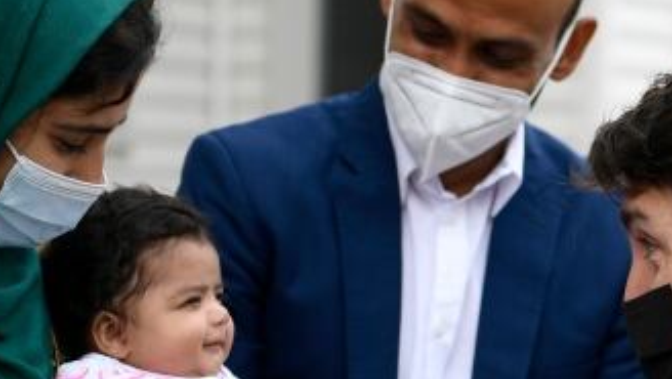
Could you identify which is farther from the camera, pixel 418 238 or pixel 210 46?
pixel 210 46

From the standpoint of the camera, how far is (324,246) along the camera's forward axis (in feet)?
10.6

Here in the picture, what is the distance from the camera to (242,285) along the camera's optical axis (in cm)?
319

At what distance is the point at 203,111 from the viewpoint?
25.5ft

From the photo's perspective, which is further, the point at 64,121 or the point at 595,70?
the point at 595,70

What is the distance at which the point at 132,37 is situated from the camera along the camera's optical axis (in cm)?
254

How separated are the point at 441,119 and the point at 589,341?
0.43m

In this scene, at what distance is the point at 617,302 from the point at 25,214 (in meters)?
1.14

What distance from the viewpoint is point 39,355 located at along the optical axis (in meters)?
2.65

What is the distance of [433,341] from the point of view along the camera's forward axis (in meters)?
3.24

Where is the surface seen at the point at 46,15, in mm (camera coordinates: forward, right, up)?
(2445, -344, 206)

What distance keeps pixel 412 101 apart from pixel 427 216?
19cm

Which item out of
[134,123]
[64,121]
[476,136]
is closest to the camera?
[64,121]

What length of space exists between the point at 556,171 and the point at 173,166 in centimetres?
420

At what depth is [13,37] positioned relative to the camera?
243 cm

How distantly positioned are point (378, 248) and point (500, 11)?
0.43m

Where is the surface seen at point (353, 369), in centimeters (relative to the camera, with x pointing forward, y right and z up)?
(317, 3, -28)

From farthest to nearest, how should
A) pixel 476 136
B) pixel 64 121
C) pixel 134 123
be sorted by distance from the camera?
1. pixel 134 123
2. pixel 476 136
3. pixel 64 121

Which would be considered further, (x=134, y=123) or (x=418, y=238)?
(x=134, y=123)

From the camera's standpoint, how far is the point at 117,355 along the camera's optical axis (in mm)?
2853

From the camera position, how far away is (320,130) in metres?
3.37

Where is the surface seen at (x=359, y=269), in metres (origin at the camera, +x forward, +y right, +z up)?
(3.23, 0.04, -0.13)

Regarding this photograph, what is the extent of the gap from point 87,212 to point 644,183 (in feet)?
2.49
